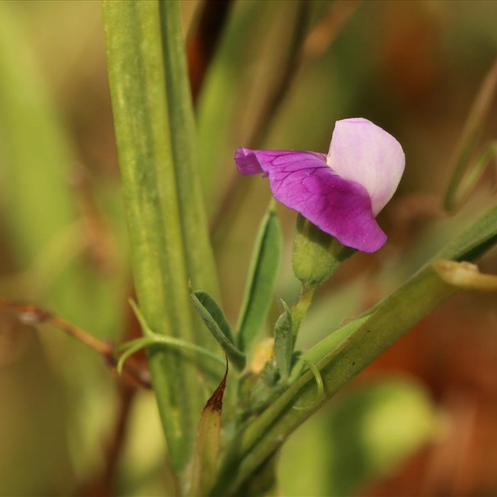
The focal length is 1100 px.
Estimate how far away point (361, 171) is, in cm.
7.6
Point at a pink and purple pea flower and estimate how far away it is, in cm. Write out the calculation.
Pixel: (335, 180)
Edges: (237, 165), (395, 189)
Apparent size = √((395 - 237)² + (189 - 165)²) = 160 px
Physical size ≈ 1.1 cm
Distance from the camera = focal length × physical size / apparent size = 1100 × 1.1 / 160 = 7.6 cm
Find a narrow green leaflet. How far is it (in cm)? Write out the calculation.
Pixel: (261, 279)
Edges: (244, 351), (273, 205)
Apparent size = √((273 - 244)² + (351 - 205)²) = 149 px
Physical size ≈ 1.2 cm
Distance from the camera = focal length × physical size / apparent size = 1100 × 1.2 / 149 = 8.9 cm
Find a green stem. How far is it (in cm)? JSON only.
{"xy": [302, 307], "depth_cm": 8.1}
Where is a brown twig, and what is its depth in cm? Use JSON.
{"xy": [25, 316], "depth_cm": 9.8}
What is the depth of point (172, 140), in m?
0.089
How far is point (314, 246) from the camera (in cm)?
7.9
